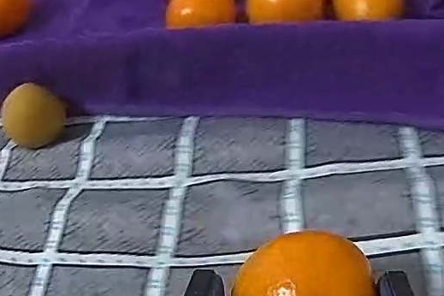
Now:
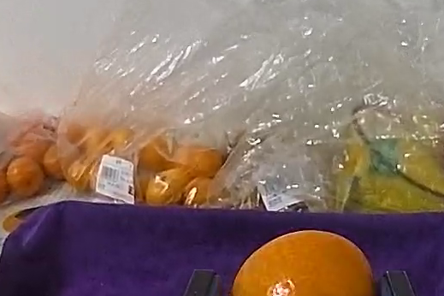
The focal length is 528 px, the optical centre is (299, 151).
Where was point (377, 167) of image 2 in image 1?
out of view
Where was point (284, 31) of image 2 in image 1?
out of view
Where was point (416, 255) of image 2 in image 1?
out of view
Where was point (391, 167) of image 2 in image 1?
out of view
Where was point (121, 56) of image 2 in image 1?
out of view
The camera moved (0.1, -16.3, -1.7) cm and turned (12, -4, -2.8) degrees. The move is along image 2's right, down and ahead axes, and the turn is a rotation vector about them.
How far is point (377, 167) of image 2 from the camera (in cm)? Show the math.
Match in image 1: out of view, so can't triangulate
Depth ≈ 40.6 cm
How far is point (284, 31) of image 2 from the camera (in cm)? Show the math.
Match in image 1: out of view, so can't triangulate
Depth ≈ 43.4 cm
